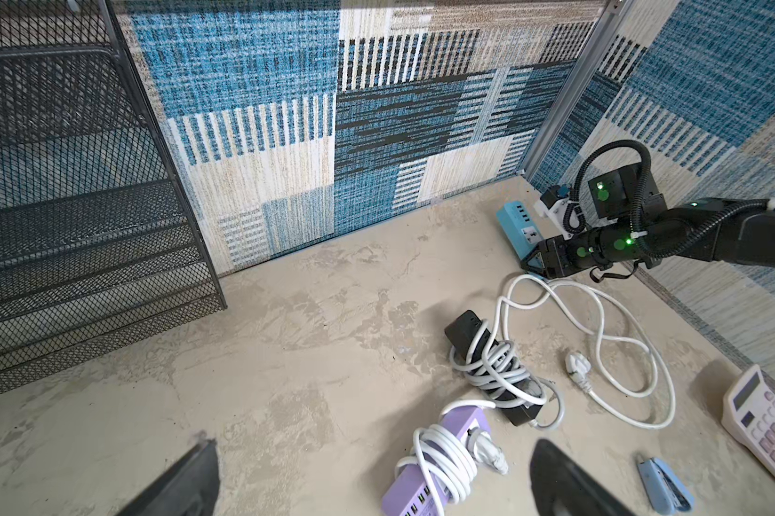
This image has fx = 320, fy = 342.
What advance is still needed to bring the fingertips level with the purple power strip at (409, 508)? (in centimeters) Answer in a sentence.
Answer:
Ignoring sideways offset, the purple power strip at (409, 508) is ahead of the fingertips along the gripper's pointing direction by 12.9 centimeters.
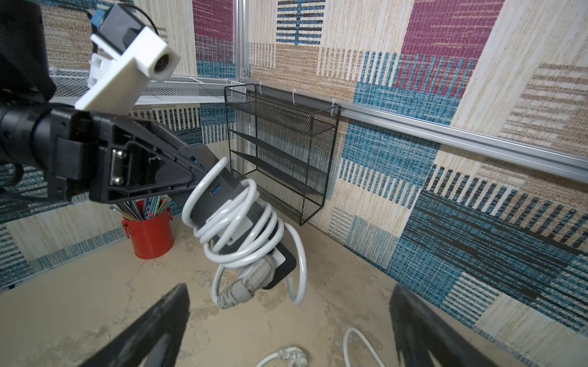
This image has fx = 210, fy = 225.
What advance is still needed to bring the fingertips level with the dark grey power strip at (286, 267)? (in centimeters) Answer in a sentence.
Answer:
Ignoring sideways offset, the dark grey power strip at (286, 267) is ahead of the fingertips along the gripper's pointing direction by 8.8 centimeters.
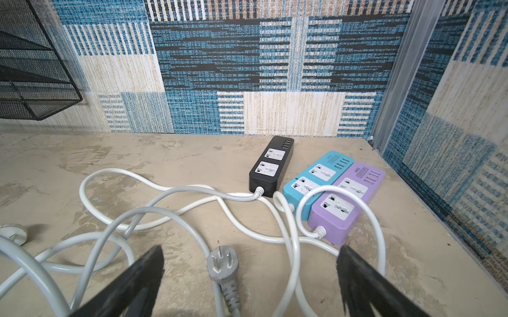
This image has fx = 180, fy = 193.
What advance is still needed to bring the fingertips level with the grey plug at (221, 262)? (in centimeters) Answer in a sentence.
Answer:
Ignoring sideways offset, the grey plug at (221, 262) is ahead of the fingertips along the gripper's pointing direction by 6.1 centimeters.
